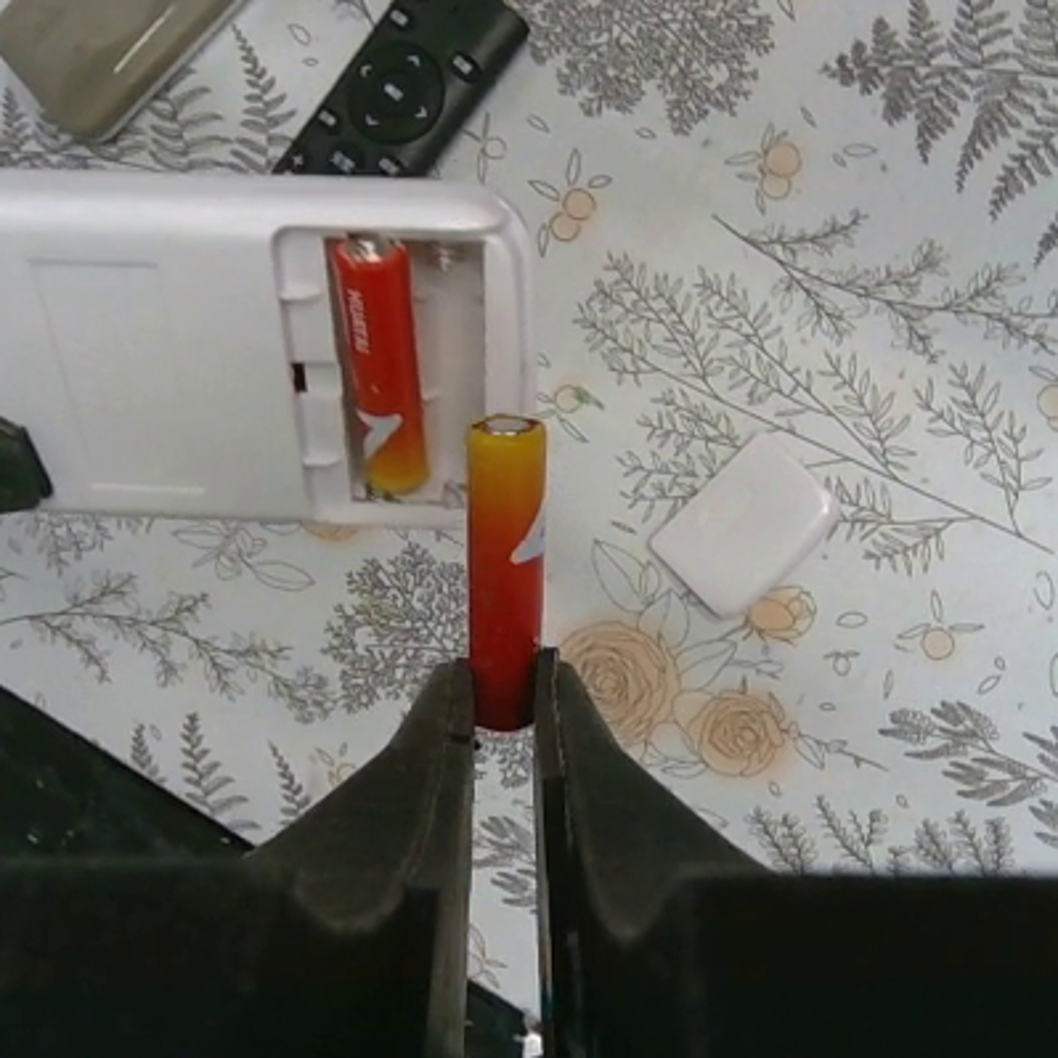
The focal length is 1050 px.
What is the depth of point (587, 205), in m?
0.31
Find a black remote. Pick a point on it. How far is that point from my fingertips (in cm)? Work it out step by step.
Where the fingertips would meet: at (508, 686), depth ≈ 14.9 cm
Black remote: at (444, 43), depth ≈ 30.4 cm
Forward = object depth − fingertip depth = 30.4 − 14.9 = 15.5 cm
Right of the fingertips ≈ -2.0 cm
Down from the fingertips ≈ -16.8 cm
Distance = √(forward² + right² + down²) = √(15.5² + (-2.0)² + (-16.8)²) = 22.9 cm
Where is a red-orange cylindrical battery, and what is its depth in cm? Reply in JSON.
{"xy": [507, 446], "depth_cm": 12.8}
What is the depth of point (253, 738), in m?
0.34
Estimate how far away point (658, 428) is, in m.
0.32
